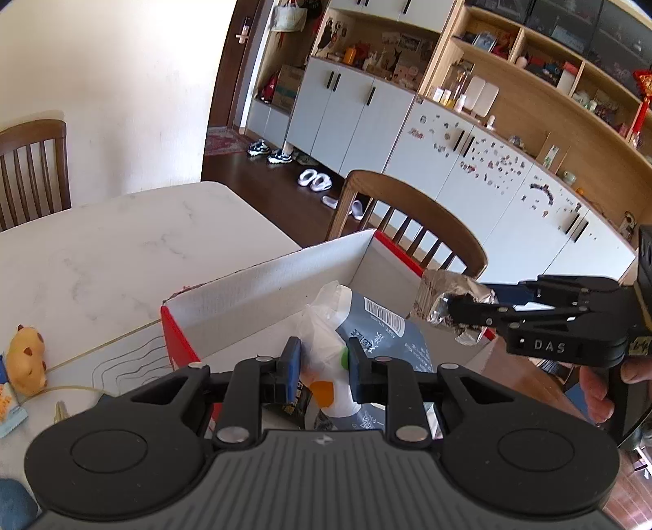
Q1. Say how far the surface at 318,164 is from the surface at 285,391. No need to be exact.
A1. My estimate is 2.6m.

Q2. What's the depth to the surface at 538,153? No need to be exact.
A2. Close to 1.5m.

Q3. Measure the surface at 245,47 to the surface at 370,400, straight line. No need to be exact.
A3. My estimate is 3.2m.

